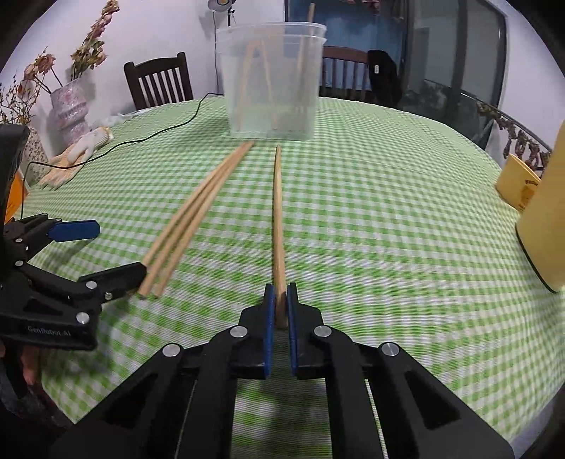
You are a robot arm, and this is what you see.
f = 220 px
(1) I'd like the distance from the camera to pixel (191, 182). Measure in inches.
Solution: 8.7 in
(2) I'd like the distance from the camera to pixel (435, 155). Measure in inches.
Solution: 11.7 in
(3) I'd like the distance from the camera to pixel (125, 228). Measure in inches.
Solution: 6.8 in
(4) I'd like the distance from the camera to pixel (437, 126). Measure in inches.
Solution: 18.4 in
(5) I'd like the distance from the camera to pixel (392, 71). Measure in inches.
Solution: 29.4 in
